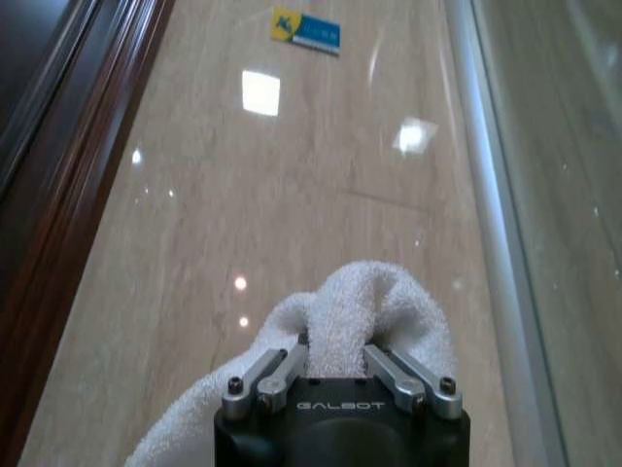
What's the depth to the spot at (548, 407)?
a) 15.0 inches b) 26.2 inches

a

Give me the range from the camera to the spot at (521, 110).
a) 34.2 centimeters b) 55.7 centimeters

b

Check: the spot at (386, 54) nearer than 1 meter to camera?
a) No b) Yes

b

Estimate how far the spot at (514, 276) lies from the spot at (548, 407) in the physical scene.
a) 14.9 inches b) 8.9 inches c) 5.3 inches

c

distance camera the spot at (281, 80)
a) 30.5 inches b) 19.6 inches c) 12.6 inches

b

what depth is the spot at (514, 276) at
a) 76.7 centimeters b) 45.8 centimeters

b

